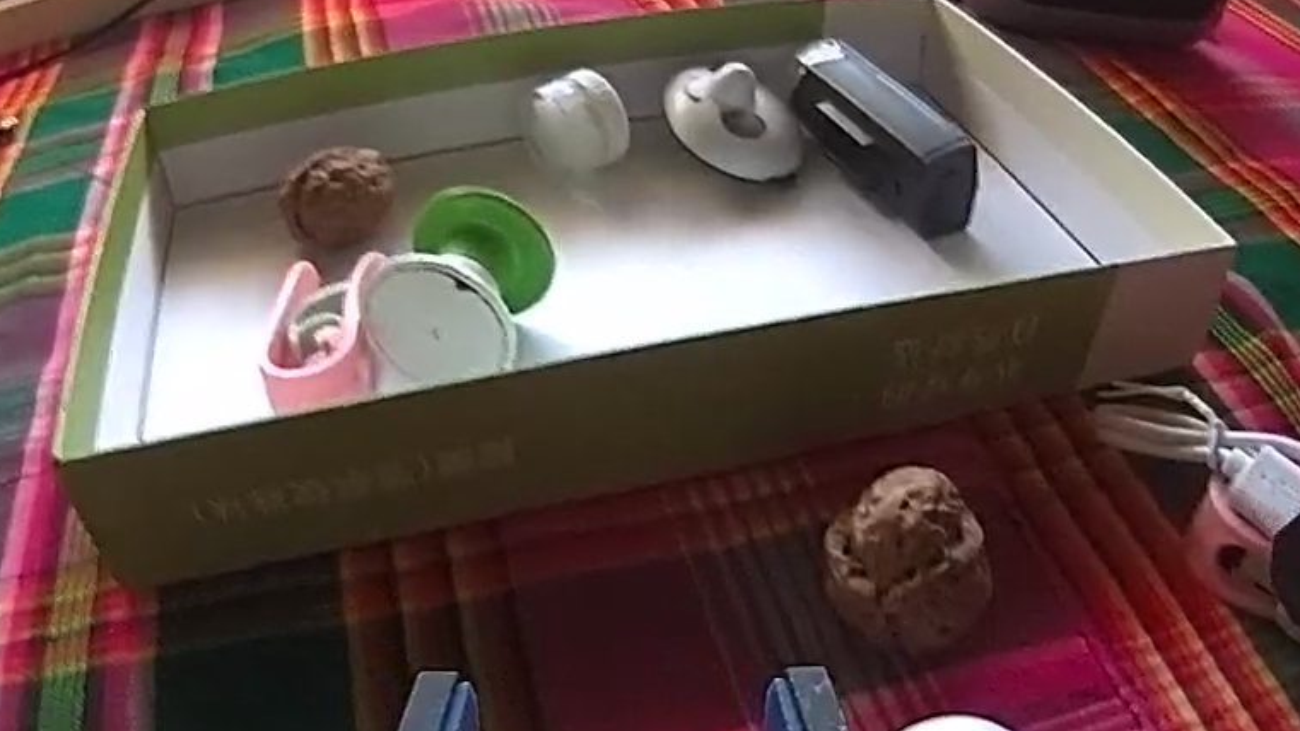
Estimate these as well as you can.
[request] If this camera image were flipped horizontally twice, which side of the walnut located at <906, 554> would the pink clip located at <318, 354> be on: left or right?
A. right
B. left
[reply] B
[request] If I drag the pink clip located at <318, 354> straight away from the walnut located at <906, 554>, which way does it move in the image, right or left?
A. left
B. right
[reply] A
